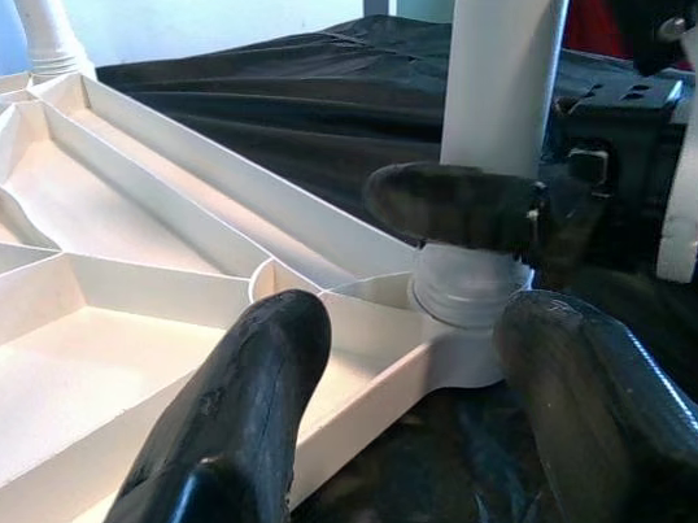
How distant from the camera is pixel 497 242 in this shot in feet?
0.538

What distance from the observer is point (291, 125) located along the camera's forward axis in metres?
0.428

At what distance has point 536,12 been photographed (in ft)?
0.491

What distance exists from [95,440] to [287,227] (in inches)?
6.10

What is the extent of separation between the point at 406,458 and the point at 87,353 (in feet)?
0.452

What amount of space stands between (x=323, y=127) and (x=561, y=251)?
302mm

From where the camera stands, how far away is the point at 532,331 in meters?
0.085

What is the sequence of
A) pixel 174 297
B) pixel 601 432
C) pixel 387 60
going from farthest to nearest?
pixel 387 60 → pixel 174 297 → pixel 601 432

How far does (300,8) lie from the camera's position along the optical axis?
2.530ft

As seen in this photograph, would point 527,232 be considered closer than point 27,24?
Yes

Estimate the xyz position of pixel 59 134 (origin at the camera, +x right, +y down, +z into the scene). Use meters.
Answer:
(-0.205, -0.090, 0.382)

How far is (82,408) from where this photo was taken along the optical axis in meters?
0.204

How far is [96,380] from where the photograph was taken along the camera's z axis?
213 millimetres

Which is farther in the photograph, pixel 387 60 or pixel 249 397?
pixel 387 60

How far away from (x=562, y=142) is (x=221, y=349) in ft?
0.409

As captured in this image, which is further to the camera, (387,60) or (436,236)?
(387,60)

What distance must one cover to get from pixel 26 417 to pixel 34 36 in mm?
354

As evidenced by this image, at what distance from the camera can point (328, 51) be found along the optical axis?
25.45 inches

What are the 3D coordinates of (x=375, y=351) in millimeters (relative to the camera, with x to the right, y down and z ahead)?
(11, 35, 211)

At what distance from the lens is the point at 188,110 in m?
0.447

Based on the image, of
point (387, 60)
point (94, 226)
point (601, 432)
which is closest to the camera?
point (601, 432)

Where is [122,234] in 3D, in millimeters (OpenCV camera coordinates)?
(-122, -15, 292)
